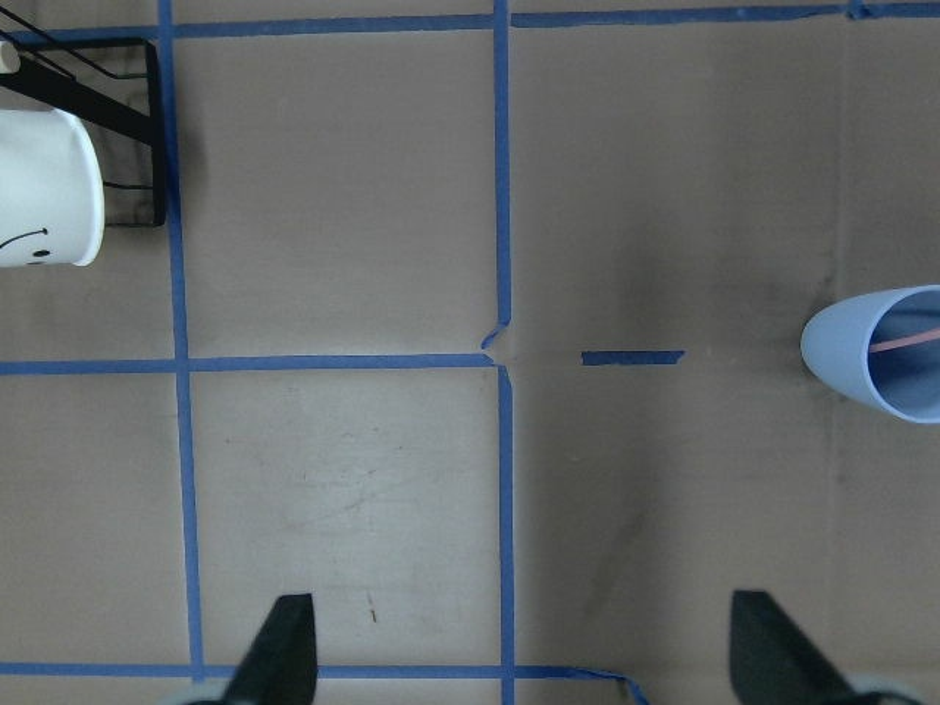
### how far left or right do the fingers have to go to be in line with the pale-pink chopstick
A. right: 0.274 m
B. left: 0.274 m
A. right: 0.274 m

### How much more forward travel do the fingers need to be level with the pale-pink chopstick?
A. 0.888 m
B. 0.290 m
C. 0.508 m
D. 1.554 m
B. 0.290 m

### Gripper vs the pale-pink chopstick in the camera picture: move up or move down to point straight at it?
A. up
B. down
A. up

